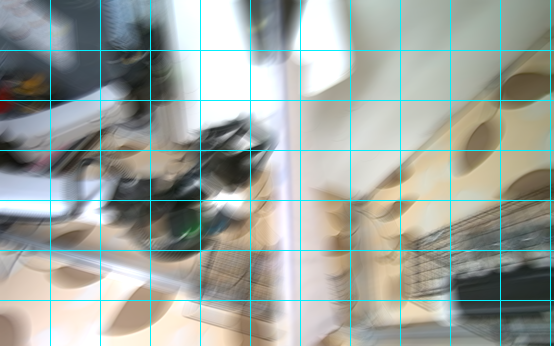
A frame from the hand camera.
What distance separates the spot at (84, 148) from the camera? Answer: 70.7 cm
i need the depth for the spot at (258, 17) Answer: 6.7 cm
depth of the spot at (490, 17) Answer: 39.1 cm
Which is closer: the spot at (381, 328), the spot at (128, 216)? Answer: the spot at (128, 216)
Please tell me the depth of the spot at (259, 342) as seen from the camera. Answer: 55.7 cm
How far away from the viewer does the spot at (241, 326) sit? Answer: 56.3 cm
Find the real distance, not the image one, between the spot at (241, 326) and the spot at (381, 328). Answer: 37.7 cm
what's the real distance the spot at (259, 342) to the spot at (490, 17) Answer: 81.5 cm
